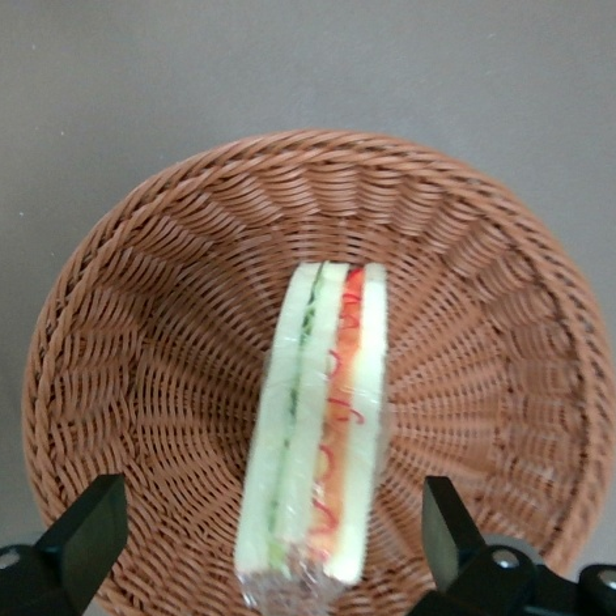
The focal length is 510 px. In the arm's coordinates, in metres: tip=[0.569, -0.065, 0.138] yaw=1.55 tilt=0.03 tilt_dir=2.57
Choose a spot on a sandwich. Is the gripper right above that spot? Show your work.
Sandwich: pixel (319, 433)
Spot straight below the gripper: (282, 444)
Offset right in the picture ≈ 0.015 m
Offset up in the picture ≈ 0.002 m
Picture right, in the arm's axes = (cos(yaw), sin(yaw)) = (cos(1.55), sin(1.55)) = (0.021, 1.000)
Picture up, in the arm's axes = (-sin(yaw), cos(yaw)) = (-1.000, 0.021)
Move = offset right · picture right + offset up · picture up = 0.015 · (0.021, 1.000) + 0.002 · (-1.000, 0.021) = (-0.002, 0.015) m
New position = tip + move = (0.569, -0.065) + (-0.002, 0.015) = (0.567, -0.050) m
Distance to move = √((-0.002)² + 0.015²) = 0.015 m
Lined up (within 0.02 m)? 0.015 < 0.02, so yes
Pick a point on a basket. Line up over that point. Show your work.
Basket: pixel (144, 327)
Spot straight below the gripper: (282, 444)
Offset right in the picture ≈ -0.082 m
Offset up in the picture ≈ 0.032 m
Picture right, in the arm's axes = (cos(yaw), sin(yaw)) = (cos(1.55), sin(1.55)) = (0.021, 1.000)
Picture up, in the arm's axes = (-sin(yaw), cos(yaw)) = (-1.000, 0.021)
Move = offset right · picture right + offset up · picture up = -0.082 · (0.021, 1.000) + 0.032 · (-1.000, 0.021) = (-0.034, -0.081) m
New position = tip + move = (0.569, -0.065) + (-0.034, -0.081) = (0.535, -0.146) m
Distance to move = √((-0.034)² + (-0.081)²) = 0.088 m
Lined up before the move (within 0.02 m)? 0.088 ≥ 0.02, so no
